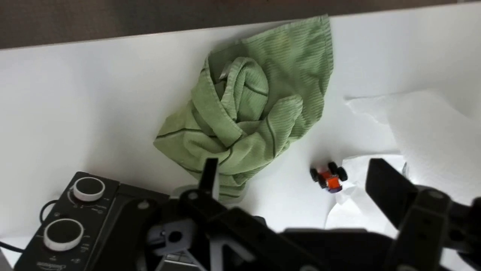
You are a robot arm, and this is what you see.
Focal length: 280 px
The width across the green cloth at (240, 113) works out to twenty-two centimetres.
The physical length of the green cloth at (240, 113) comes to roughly thirty-five centimetres.
